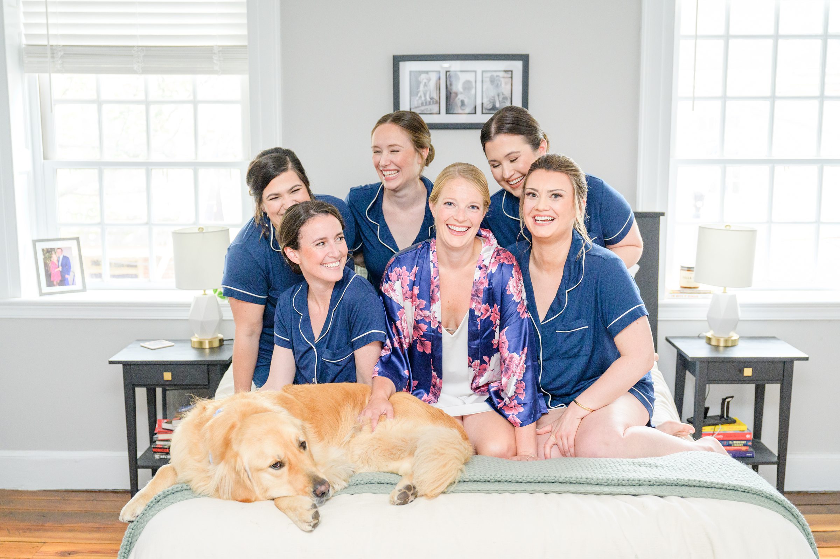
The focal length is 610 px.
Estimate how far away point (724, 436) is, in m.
2.781
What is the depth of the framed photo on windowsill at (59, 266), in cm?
326.2
